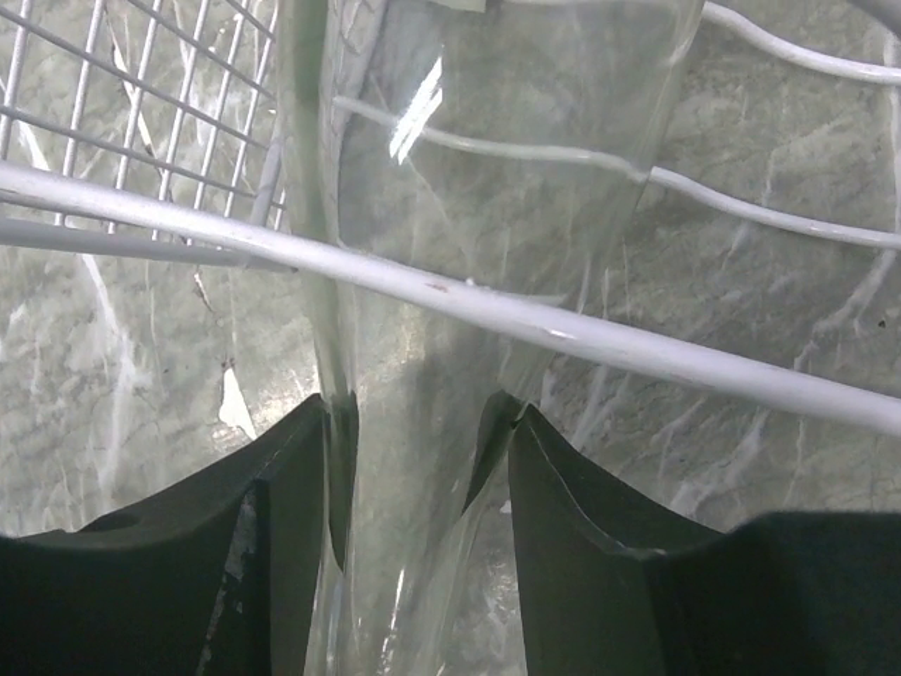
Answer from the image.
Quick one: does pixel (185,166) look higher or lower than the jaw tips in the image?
In the image, pixel (185,166) appears higher than the jaw tips.
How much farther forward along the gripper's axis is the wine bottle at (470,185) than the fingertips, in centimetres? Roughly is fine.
Approx. 6 cm.
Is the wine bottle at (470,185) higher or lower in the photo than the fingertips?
In the photo, the wine bottle at (470,185) appears higher than the fingertips.
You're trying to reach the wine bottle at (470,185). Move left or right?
Right, judging by the image.
